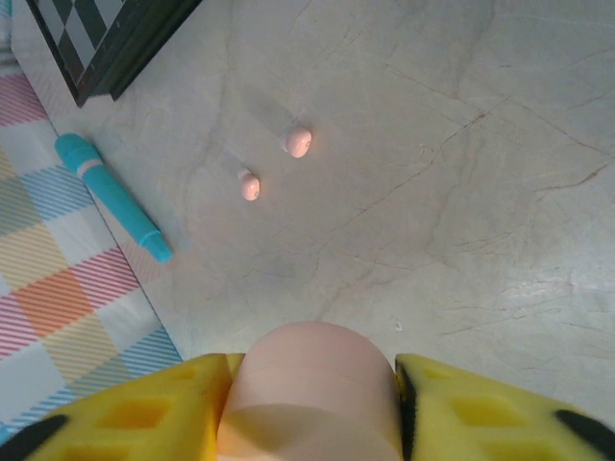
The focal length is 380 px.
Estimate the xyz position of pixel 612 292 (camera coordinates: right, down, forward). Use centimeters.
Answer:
(14.6, 2.9, 17.6)

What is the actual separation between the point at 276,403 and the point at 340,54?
0.671ft

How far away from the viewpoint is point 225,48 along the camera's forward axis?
28.2 cm

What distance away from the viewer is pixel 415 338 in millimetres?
273

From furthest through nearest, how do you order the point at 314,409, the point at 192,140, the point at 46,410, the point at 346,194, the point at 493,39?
the point at 46,410, the point at 192,140, the point at 346,194, the point at 493,39, the point at 314,409

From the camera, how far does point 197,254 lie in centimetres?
45.7

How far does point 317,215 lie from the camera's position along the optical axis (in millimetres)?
290

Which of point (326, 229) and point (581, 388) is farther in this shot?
point (326, 229)

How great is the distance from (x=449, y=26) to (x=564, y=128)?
2.75 inches

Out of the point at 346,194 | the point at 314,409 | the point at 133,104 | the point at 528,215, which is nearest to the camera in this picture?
the point at 314,409

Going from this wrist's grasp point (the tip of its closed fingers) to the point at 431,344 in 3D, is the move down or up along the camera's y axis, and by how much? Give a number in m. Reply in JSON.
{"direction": "down", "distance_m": 0.044}

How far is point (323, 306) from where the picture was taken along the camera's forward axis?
1.087 ft

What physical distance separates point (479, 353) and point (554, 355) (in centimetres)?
4.3

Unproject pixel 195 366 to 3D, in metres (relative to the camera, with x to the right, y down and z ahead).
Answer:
(-0.023, 0.029, 0.082)

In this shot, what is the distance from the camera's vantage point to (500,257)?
0.676 ft

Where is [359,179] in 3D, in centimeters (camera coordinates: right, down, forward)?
(3.7, -3.5, 24.9)

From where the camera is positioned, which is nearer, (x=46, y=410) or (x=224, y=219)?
(x=224, y=219)

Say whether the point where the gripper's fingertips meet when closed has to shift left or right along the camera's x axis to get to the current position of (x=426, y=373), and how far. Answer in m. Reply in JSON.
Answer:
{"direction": "right", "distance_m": 0.024}

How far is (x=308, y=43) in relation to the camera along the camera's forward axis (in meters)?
0.23

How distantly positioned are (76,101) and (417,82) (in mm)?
378

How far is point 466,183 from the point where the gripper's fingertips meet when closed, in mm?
152

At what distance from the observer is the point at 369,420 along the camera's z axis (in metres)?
0.07

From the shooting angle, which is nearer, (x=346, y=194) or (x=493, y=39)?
(x=493, y=39)

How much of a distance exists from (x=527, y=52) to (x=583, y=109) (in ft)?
0.11

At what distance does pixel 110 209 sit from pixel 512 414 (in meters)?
0.53

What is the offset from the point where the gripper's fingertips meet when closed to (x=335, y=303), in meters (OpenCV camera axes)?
(0.026, 0.026, 0.226)

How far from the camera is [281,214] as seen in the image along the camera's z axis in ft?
1.05
